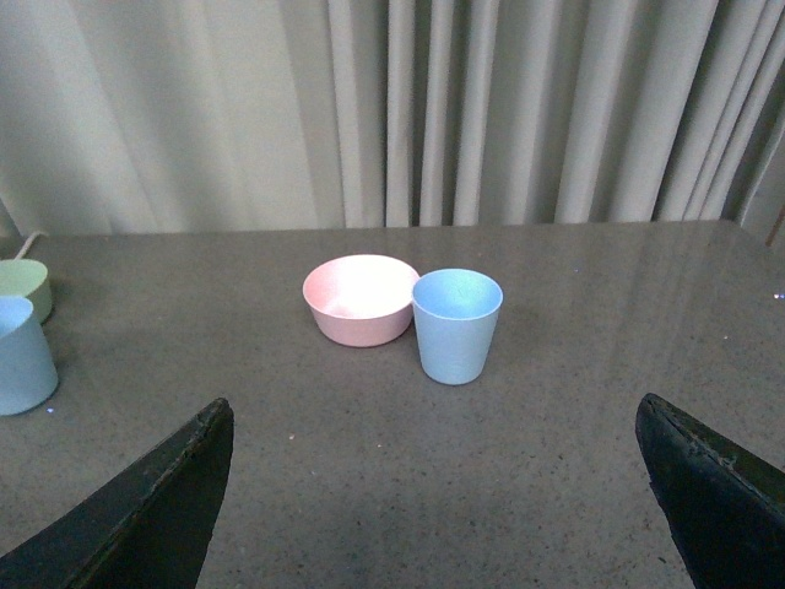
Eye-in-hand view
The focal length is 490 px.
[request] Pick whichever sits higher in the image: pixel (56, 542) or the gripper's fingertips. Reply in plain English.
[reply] The gripper's fingertips are higher in the image.
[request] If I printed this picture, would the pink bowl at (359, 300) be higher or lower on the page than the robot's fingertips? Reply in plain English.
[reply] The pink bowl at (359, 300) is higher in the picture.
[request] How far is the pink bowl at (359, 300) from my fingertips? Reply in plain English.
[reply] Around 17.7 in to the pink bowl at (359, 300).
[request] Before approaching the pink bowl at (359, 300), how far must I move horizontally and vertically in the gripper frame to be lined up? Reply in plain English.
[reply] Shift 1.8 in left and 8.0 in down.
